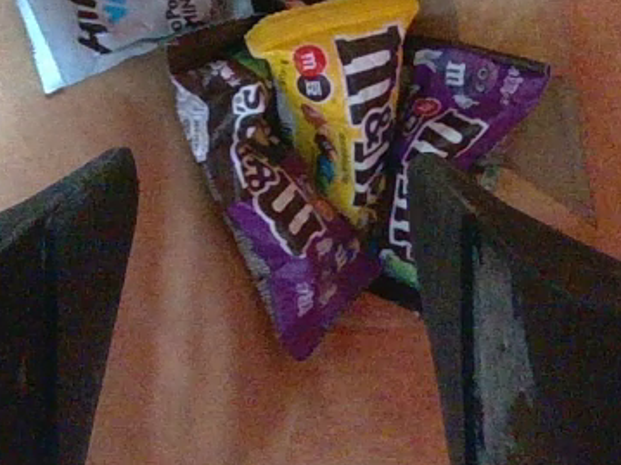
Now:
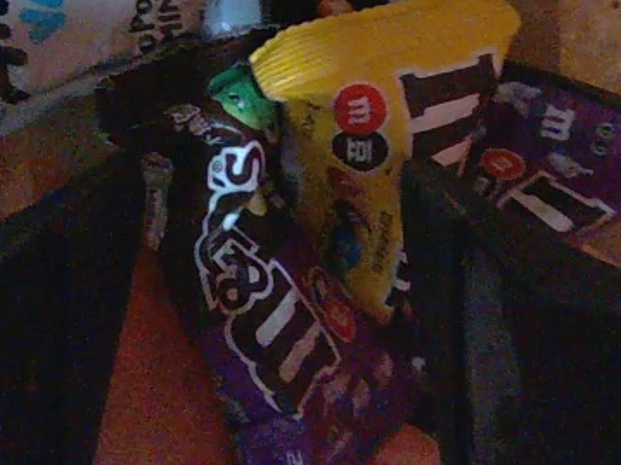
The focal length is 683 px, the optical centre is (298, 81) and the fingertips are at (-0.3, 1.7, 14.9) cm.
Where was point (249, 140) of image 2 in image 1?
[256, 81]
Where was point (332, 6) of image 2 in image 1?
[293, 3]
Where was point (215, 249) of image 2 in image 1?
[242, 154]
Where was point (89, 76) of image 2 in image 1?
[143, 43]
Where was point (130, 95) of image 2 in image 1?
[171, 55]
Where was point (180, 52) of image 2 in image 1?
[198, 31]
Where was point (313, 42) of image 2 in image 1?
[281, 23]
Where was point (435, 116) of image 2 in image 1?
[359, 64]
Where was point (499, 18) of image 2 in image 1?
[402, 4]
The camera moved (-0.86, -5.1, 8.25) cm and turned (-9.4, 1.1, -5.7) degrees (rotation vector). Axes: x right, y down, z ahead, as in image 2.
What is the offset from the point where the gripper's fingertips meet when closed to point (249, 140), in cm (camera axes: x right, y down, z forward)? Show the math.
In image 1: (256, 81)
Lens distortion: small
With the camera's turn undone = (256, 81) rotated by (9.4, -1.1, 5.7) degrees = (248, -37)
Disparity in y = -37 - 140 = -177 px
Pixels from centre = -37 - 81 = -118 px
Depth = (focal length × move down - pixels from centre × move ahead) / disparity = (683 × (-5.1) - (-118) × 8.25) / (-177) = (-3483.3 - (-973.5)) / (-177) = -2509.8 / (-177) = 14.2 cm
Right of the camera = (x - centre x) × depth / focal length = (249 - 298) × 14.2 / 683 = -1.0 cm
Down from the camera = (y - centre y) × depth / focal length = (140 - 81) × 14.2 / 683 = 1.2 cm
From the fingertips = (right, down, depth) - fingertips = (-1.0, 1.2, 14.2) - (-0.3, 1.7, 14.9) = (-0.7, -0.5, -0.7) cm
Between the fingers? yes
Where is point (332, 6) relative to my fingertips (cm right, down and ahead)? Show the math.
In image 1: (293, 3)
Lens distortion: small
With the camera's turn undone = (293, 3) rotated by (9.4, -1.1, 5.7) degrees = (293, -114)
Disparity in y = -114 - 6 = -120 px
Pixels from centre = -114 - 81 = -195 px
Depth = (focal length × move down - pixels from centre × move ahead) / disparity = (683 × (-5.1) - (-195) × 8.25) / (-120) = (-3483.3 - (-1608.75)) / (-120) = -1874.55 / (-120) = 15.6 cm
Right of the camera = (x - centre x) × depth / focal length = (332 - 298) × 15.6 / 683 = 0.8 cm
Down from the camera = (y - centre y) × depth / focal length = (6 - 81) × 15.6 / 683 = -1.7 cm
From the fingertips = (right, down, depth) - fingertips = (0.8, -1.7, 15.6) - (-0.3, 1.7, 14.9) = (1.1, -3.4, 0.7) cm
Between the fingers? no
